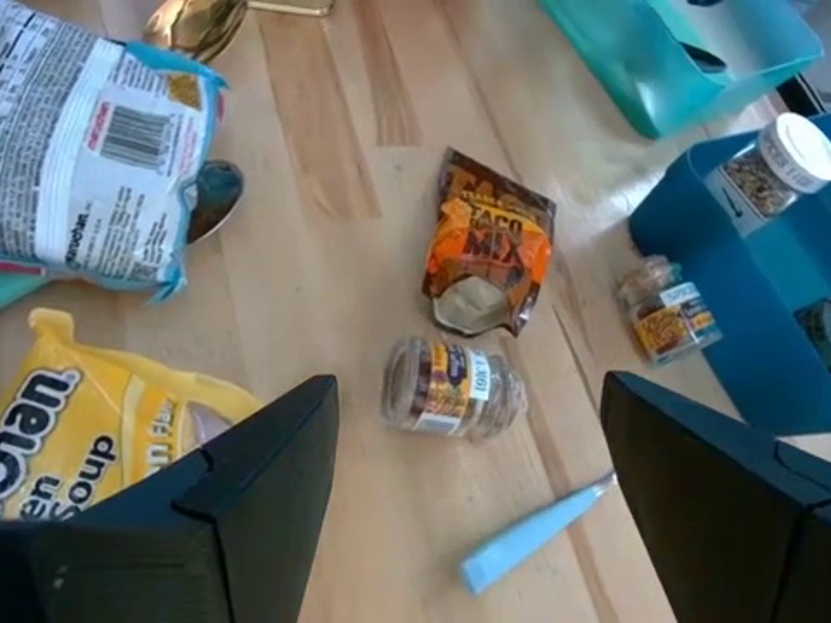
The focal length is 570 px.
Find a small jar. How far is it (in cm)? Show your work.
Pixel: (454, 383)
Edge pixels: (384, 379), (524, 399)
Apparent span = sqrt((524 - 384)**2 + (399 - 379)**2) = 141 px
Actual span ~ 6.5 cm
Depth = focal length * actual span / apparent span = 570 * 6.5 / 141 = 26.3 cm
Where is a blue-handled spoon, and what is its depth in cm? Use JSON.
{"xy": [546, 528], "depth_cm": 26.2}
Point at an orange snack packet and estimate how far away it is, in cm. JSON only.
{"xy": [485, 256], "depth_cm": 29.2}
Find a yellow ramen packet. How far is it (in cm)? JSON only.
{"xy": [52, 443], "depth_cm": 17.5}
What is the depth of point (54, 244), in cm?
20.3
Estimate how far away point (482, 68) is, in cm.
39.7
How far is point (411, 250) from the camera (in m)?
0.31
